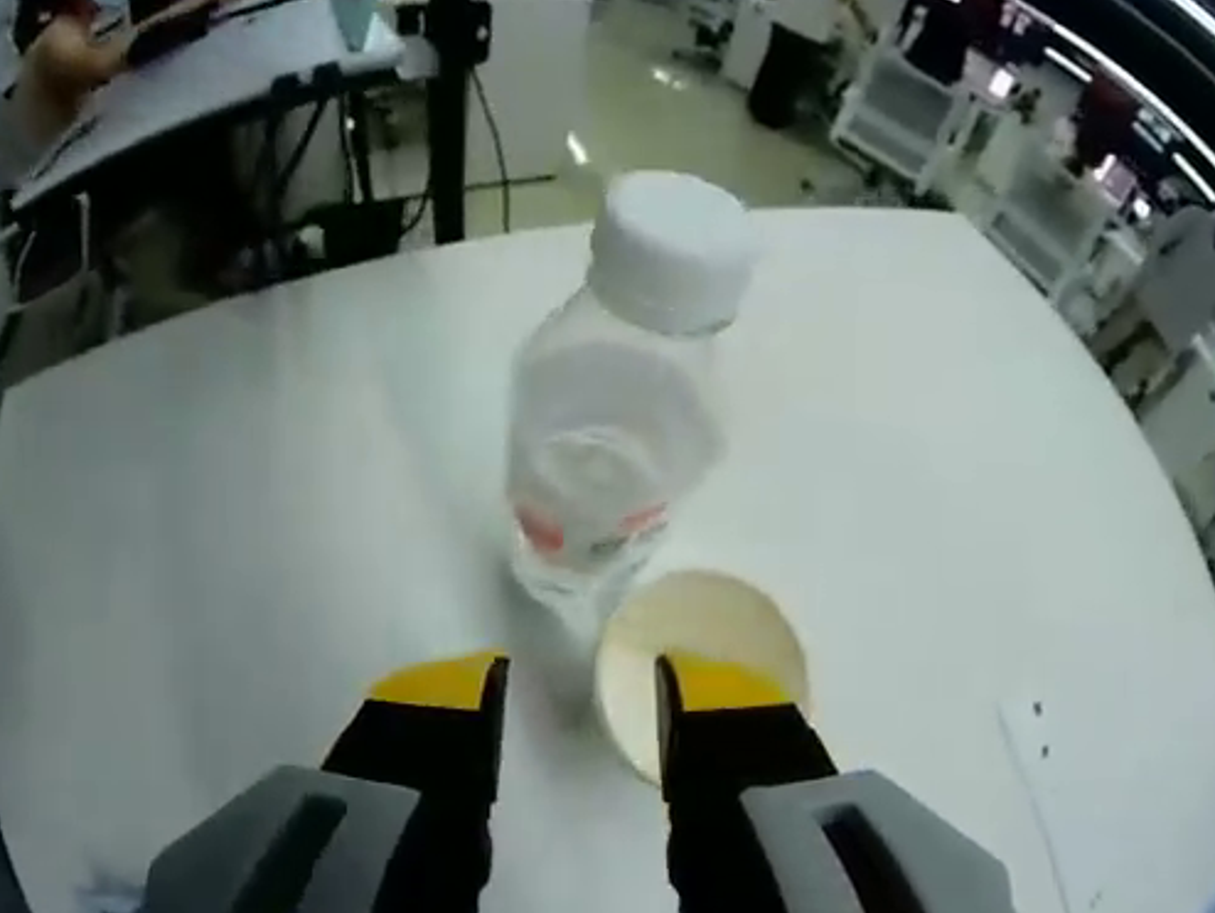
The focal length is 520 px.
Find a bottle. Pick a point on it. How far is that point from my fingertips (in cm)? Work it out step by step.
Where the fingertips would meet: pixel (610, 622), depth ~ 12.8 cm
Bottle: pixel (618, 434), depth ~ 11.5 cm
Ahead = object depth - fingertip depth = 11.5 - 12.8 = -1.3 cm
Right of the fingertips ~ 0.0 cm
Down from the fingertips ~ -5.0 cm
Total distance = sqrt(ahead**2 + right**2 + down**2) = sqrt((-1.3)**2 + 0.0**2 + (-5.0)**2) = 5.2 cm
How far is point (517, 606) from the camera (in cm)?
21.7
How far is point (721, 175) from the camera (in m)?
2.108
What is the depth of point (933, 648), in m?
0.218
